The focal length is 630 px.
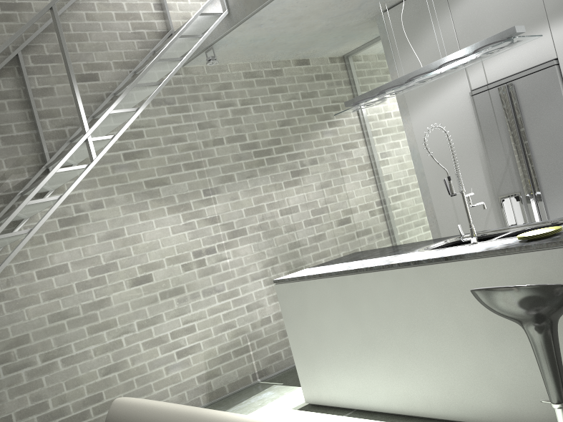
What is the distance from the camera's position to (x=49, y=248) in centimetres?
487

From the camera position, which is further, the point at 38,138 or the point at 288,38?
the point at 288,38

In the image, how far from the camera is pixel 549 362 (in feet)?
8.57

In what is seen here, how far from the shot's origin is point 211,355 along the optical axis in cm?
556

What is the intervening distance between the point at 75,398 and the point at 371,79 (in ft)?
14.5

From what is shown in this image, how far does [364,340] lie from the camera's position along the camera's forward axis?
13.5 ft

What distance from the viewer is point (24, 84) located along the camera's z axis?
493 cm

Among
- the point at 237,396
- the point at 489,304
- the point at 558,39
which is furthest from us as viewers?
the point at 237,396

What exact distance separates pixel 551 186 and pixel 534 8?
4.37ft

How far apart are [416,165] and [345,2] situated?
1598mm

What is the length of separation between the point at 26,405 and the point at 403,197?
427 centimetres

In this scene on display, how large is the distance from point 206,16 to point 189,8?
1.07m

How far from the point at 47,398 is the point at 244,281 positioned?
2.01 metres

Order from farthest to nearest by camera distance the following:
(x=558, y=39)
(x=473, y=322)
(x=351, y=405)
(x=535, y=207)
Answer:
(x=535, y=207), (x=558, y=39), (x=351, y=405), (x=473, y=322)

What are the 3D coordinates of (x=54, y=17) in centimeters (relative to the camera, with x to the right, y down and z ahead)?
(-152, -129, 426)

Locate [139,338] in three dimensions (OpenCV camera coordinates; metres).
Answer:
(-1.17, 1.05, 5.17)

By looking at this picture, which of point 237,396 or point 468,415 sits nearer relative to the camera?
point 468,415

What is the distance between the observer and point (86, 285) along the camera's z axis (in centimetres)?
499

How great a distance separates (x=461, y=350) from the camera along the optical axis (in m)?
3.52

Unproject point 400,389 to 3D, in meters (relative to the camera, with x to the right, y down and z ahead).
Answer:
(0.74, 1.12, 3.94)

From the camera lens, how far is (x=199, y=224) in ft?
18.7

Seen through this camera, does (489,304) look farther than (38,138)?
No

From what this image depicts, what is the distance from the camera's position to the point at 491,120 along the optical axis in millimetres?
5189
